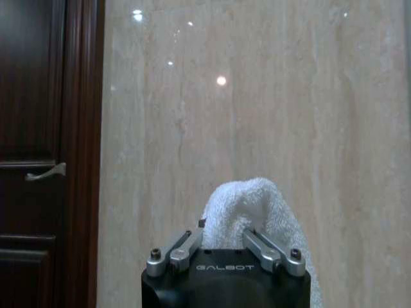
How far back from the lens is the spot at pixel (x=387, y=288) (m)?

~0.274 m

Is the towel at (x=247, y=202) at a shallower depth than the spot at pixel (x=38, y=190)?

yep

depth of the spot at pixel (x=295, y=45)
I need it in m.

~0.334 m

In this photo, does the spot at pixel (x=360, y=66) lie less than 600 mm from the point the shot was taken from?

yep

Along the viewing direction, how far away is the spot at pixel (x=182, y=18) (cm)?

~38.4 cm

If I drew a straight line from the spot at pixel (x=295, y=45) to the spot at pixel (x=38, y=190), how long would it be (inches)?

~24.6 in

